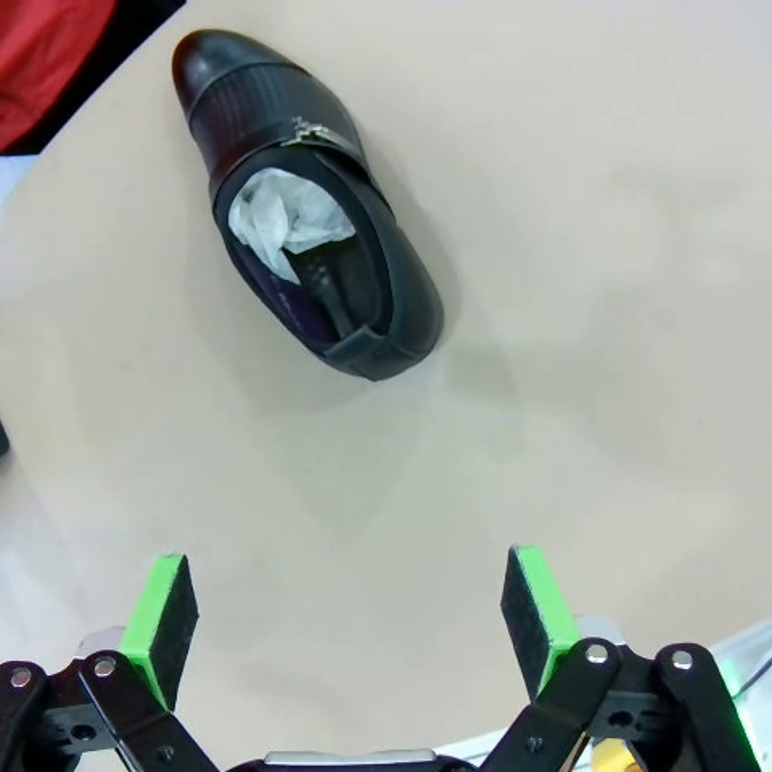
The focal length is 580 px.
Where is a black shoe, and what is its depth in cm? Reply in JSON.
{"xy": [370, 328], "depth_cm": 27.8}
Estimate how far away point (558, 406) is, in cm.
33.1
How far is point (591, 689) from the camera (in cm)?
7.9
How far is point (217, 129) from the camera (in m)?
0.31
